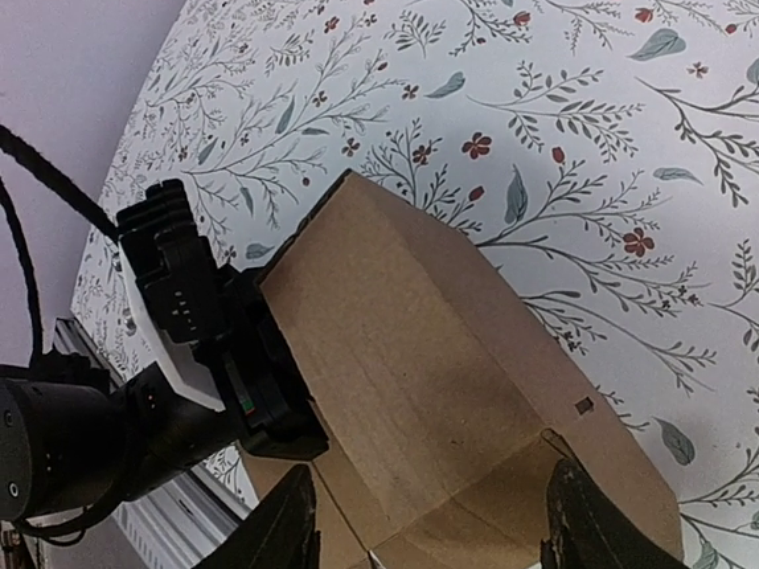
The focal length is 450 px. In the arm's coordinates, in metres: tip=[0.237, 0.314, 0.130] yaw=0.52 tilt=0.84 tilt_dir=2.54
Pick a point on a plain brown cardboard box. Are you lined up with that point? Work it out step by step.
Plain brown cardboard box: at (444, 393)
Spot straight below the gripper: (466, 469)
Offset right in the picture ≈ -0.005 m
Offset up in the picture ≈ 0.021 m
Picture right, in the arm's axes = (cos(yaw), sin(yaw)) = (cos(0.52), sin(0.52)) = (0.868, 0.497)
Picture up, in the arm's axes = (-sin(yaw), cos(yaw)) = (-0.497, 0.868)
Move = offset right · picture right + offset up · picture up = -0.005 · (0.868, 0.497) + 0.021 · (-0.497, 0.868) = (-0.015, 0.016) m
Target = tip + move = (0.237, 0.314) + (-0.015, 0.016) = (0.222, 0.330) m
Distance to move = √((-0.015)² + 0.016²) = 0.022 m
Lined up (within 0.02 m)? 0.022 ≥ 0.02, so no
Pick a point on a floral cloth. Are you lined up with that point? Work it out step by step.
Floral cloth: at (615, 109)
Spot straight below the gripper: (466, 469)
Offset right in the picture ≈ 0.056 m
Offset up in the picture ≈ 0.157 m
Picture right, in the arm's axes = (cos(yaw), sin(yaw)) = (cos(0.52), sin(0.52)) = (0.868, 0.497)
Picture up, in the arm's axes = (-sin(yaw), cos(yaw)) = (-0.497, 0.868)
Move = offset right · picture right + offset up · picture up = 0.056 · (0.868, 0.497) + 0.157 · (-0.497, 0.868) = (-0.029, 0.164) m
Target = tip + move = (0.237, 0.314) + (-0.029, 0.164) = (0.208, 0.478) m
Distance to move = √((-0.029)² + 0.164²) = 0.167 m
Lined up (within 0.02 m)? 0.167 ≥ 0.02, so no
